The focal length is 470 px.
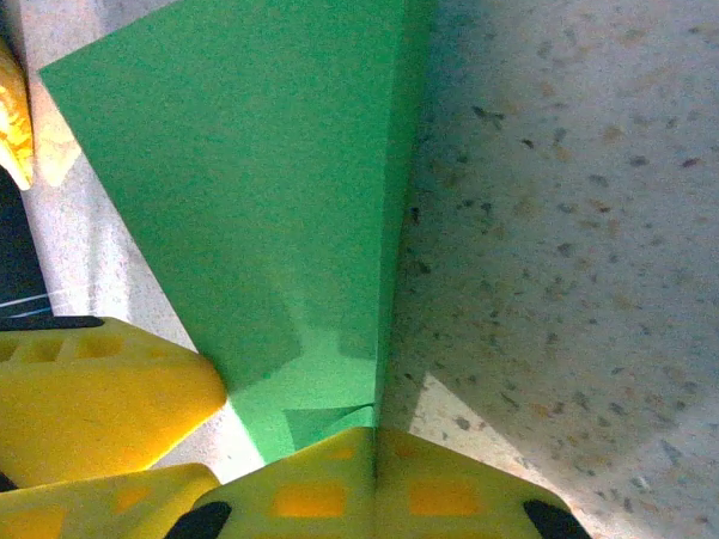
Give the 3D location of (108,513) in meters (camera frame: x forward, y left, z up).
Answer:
(0.076, 0.041, -0.040)

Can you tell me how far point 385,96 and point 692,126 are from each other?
0.046m

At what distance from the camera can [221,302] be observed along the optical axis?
0.110m

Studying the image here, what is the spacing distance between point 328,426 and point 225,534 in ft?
0.223

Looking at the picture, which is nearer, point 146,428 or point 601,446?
point 601,446

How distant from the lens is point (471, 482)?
2.69 inches

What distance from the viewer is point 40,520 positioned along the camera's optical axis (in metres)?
0.074

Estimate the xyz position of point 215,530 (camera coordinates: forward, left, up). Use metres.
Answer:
(0.057, 0.018, -0.032)

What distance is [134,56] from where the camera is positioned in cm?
8.6

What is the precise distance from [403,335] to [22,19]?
35.9cm

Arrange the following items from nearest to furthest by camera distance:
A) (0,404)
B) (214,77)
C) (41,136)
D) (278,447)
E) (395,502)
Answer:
(395,502) < (214,77) < (0,404) < (278,447) < (41,136)

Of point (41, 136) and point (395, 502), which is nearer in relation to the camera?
point (395, 502)

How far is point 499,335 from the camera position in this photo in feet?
0.305

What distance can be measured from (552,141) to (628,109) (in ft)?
0.040

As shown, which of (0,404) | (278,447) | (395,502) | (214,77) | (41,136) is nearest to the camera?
(395,502)

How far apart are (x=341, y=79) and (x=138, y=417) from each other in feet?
0.312

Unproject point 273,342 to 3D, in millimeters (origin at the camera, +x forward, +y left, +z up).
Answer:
(113, 21, -18)

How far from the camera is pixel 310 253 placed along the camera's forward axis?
0.098m

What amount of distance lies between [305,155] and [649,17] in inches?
2.23

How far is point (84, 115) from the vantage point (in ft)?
0.308

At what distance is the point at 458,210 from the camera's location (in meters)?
0.093

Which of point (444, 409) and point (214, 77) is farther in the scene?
point (444, 409)

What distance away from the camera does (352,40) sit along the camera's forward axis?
7.7cm
